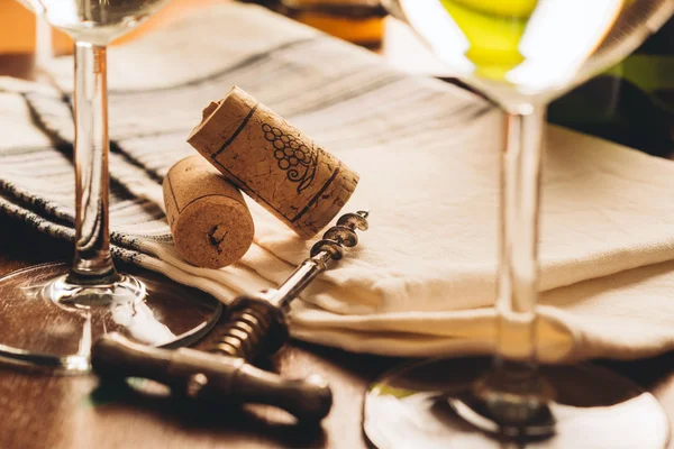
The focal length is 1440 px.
Question: How far back from the lens is the corkscrew wooden handle at (210, 376)? Round it. Say it as you would aloud.
Answer: Thirteen inches.

Question: What's the depth of the wine cork at (273, 163) in this frame? Round it. Say it as you would aloud.
Answer: Seventeen inches.

Question: Please report the distance between the lens and the wine glass stem at (518, 240). Round it. Say it as you would aloud.
Answer: Thirteen inches.

Question: Estimate depth: point (329, 208). Round it. Say it as you would aloud.
Answer: Seventeen inches.

Question: As seen in the photo, which lies farther from the camera: point (457, 49) or point (138, 256)?
Answer: Point (138, 256).

Question: Let me know whether point (169, 383) is farther from the camera than 11 inches. (Y/N)
Answer: Y.

Question: what's the real distance the corkscrew wooden handle at (210, 376) to the wine glass stem at (518, 240)
Round it. Say it as you would aloud.
Answer: Three inches.

